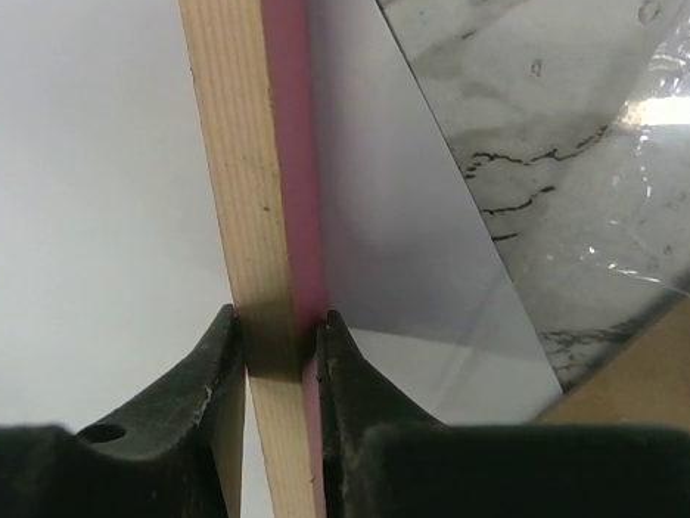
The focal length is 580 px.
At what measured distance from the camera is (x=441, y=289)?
0.139 metres

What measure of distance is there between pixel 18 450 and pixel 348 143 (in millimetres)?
100

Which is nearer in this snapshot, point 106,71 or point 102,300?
point 106,71

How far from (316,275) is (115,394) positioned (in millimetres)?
115

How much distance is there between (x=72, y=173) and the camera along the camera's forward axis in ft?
0.502

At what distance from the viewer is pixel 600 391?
0.450 feet

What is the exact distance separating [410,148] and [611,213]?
42 mm

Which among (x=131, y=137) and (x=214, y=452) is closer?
(x=214, y=452)

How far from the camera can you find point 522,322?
0.137 meters

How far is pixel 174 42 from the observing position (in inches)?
4.80

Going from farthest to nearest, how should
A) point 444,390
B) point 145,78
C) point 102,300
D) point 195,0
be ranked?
1. point 102,300
2. point 444,390
3. point 145,78
4. point 195,0

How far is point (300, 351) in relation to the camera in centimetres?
13.7

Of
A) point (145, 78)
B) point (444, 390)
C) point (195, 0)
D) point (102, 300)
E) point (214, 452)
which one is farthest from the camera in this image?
point (102, 300)

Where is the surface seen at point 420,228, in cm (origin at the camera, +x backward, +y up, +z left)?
(-13.1, 0.7, -1.7)

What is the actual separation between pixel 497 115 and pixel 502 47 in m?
0.013

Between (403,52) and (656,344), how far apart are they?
3.22 inches

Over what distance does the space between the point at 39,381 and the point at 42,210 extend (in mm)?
91

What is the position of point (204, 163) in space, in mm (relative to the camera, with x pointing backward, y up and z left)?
(-138, 23, 34)

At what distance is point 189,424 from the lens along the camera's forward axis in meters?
0.076

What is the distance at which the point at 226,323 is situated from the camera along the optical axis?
128 millimetres

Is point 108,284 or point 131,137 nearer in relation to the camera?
point 131,137

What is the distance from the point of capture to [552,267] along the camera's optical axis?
127 millimetres

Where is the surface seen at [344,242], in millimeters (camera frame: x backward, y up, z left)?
(-139, 4, 0)
